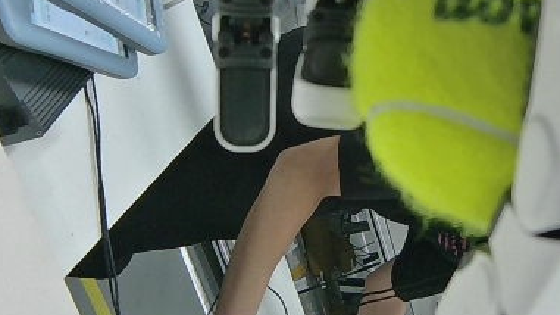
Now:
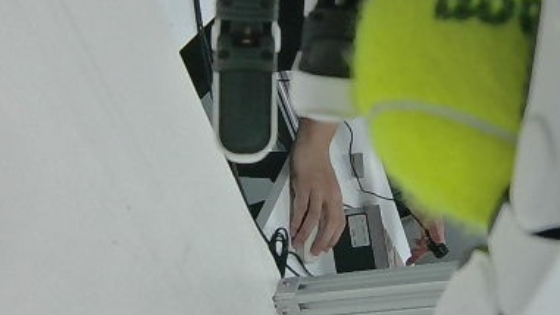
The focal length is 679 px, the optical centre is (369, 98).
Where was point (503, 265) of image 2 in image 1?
on the gripper
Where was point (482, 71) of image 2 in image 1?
moved
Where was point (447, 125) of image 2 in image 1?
moved
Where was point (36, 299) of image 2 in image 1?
out of view
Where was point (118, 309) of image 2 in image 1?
out of view
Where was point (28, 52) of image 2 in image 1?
out of view
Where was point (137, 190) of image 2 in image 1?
out of view
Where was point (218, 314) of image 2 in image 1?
out of view
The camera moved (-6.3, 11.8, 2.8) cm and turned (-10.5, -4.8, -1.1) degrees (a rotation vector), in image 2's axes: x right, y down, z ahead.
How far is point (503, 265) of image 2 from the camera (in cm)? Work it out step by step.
Match in image 1: it moves with the camera, so can't triangulate
Estimated depth ≈ 10.0 cm
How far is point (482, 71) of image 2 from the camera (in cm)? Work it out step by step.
Match in image 1: it moved, so can't triangulate
Estimated depth ≈ 10.1 cm
